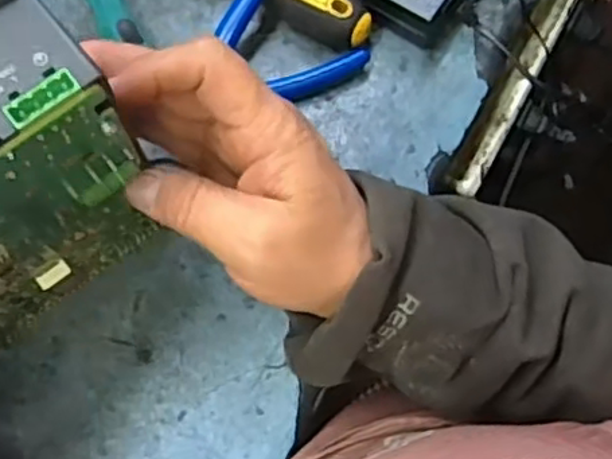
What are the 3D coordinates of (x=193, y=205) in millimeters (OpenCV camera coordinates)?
(-46, -10, 324)

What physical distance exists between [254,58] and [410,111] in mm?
100

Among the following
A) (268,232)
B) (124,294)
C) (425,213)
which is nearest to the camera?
(268,232)

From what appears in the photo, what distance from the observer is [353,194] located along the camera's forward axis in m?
0.34

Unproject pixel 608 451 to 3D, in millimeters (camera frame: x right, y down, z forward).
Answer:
(109, 80, 274)

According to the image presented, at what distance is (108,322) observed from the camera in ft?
1.41

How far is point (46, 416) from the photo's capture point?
0.42 m

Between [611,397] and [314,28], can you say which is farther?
[314,28]

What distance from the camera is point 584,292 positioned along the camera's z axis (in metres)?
0.36

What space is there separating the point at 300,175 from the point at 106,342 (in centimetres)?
17.0

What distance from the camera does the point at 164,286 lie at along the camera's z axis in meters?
0.43

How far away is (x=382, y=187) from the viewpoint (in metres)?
0.35

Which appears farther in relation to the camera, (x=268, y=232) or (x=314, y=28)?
(x=314, y=28)

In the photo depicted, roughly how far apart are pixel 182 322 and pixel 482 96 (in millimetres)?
220

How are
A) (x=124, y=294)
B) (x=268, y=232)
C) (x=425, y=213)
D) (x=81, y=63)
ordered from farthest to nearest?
(x=124, y=294), (x=425, y=213), (x=268, y=232), (x=81, y=63)

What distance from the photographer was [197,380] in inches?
16.39

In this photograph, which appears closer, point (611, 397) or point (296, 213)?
point (296, 213)

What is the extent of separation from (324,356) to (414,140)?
16.4 cm

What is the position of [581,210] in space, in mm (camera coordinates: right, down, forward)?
(487, -33, 1335)

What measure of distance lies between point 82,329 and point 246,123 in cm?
17.7

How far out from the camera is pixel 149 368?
0.42m

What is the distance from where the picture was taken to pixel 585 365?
1.166 ft

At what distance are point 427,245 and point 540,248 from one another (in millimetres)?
67
